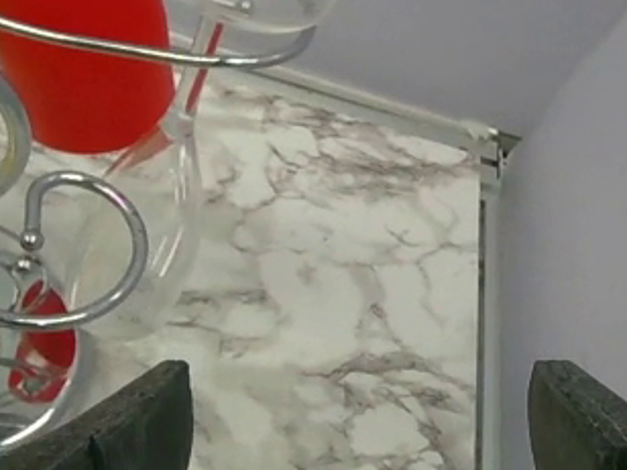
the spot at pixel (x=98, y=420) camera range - 0.114 meters
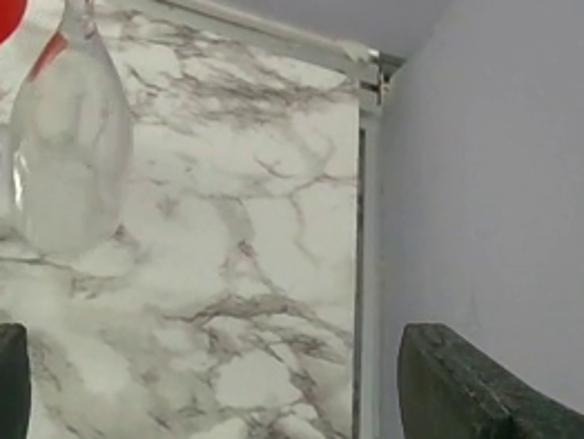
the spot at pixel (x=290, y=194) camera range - 0.644 meters
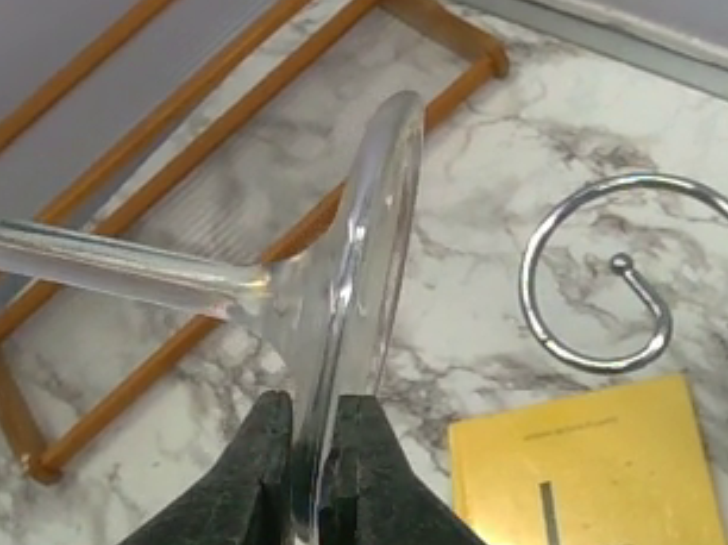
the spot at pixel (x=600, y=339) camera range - 0.598 meters
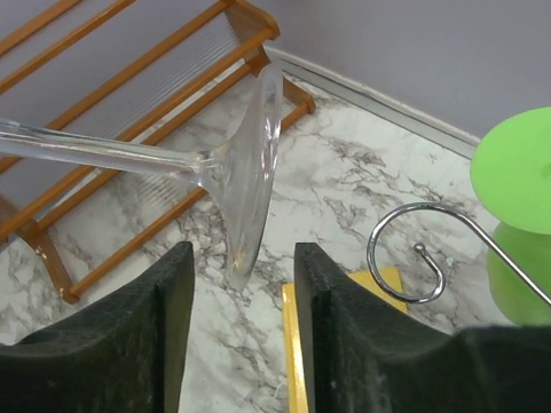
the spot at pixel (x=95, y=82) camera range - 0.756 meters
